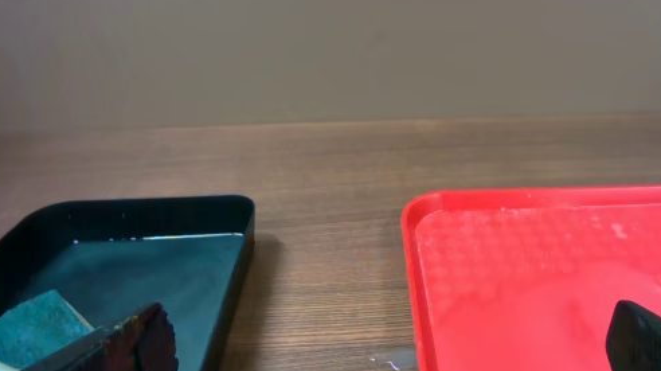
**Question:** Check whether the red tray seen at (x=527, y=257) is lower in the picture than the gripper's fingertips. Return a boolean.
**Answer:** False.

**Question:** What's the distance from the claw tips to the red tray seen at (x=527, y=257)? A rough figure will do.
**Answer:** 29 centimetres.

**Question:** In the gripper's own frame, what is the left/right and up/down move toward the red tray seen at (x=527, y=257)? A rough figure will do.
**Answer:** Right 11 centimetres, down 15 centimetres.

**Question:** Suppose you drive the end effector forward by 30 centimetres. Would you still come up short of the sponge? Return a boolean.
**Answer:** False

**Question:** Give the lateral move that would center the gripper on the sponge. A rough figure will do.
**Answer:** Left 22 centimetres.

